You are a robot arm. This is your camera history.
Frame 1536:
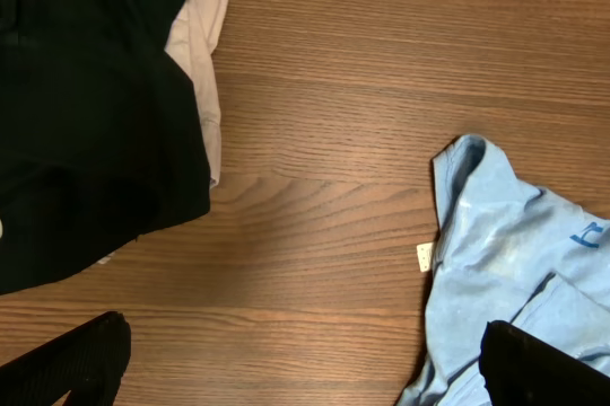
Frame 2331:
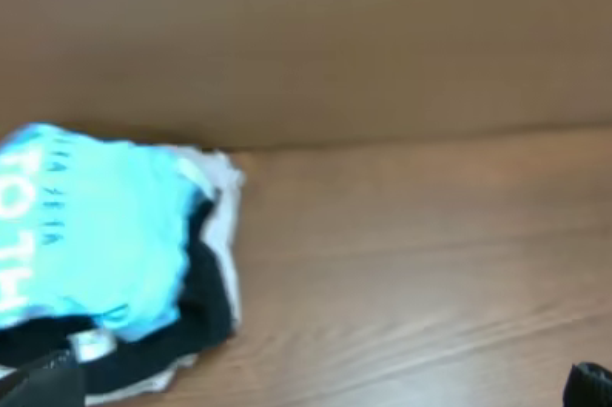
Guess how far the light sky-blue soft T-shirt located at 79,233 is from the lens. 41.3 centimeters.
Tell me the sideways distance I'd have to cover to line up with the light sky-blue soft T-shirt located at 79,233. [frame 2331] Left by 20.5 centimeters.
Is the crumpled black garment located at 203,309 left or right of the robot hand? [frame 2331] Left.
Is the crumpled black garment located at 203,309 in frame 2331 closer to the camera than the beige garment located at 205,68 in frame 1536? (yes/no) No.
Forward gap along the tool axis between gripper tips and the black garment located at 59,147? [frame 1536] 9.9 centimeters.
